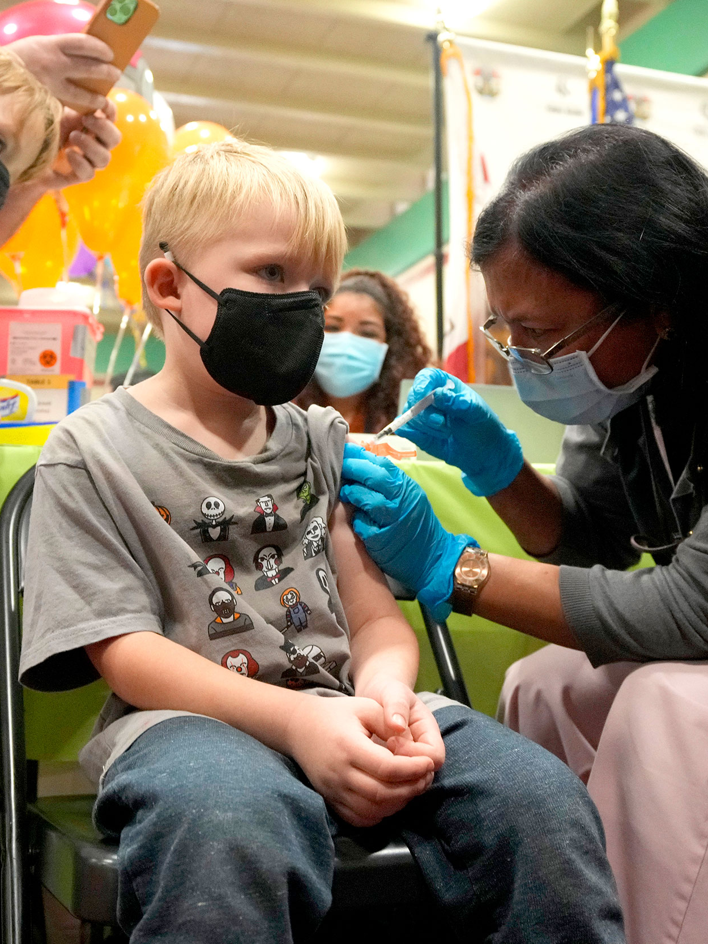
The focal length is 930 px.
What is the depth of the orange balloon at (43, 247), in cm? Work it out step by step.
Endpoints: (46, 193), (51, 287)
Actual span ≈ 31.4 cm
Apparent span = √((51 − 46)² + (287 − 193)²) = 94 px
Depth = focal length × actual span / apparent span = 930 × 31.4 / 94 = 310.7 cm
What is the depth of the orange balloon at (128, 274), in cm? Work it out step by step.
Endpoints: (124, 249), (132, 306)
Actual span ≈ 17.8 cm
Apparent span = √((132 − 124)² + (306 − 249)²) = 58 px
Depth = focal length × actual span / apparent span = 930 × 17.8 / 58 = 285.4 cm
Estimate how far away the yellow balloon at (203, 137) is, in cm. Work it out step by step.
Endpoints: (171, 151), (230, 132)
Actual span ≈ 20.1 cm
Apparent span = √((230 − 171)² + (151 − 132)²) = 62 px
Depth = focal length × actual span / apparent span = 930 × 20.1 / 62 = 301.5 cm
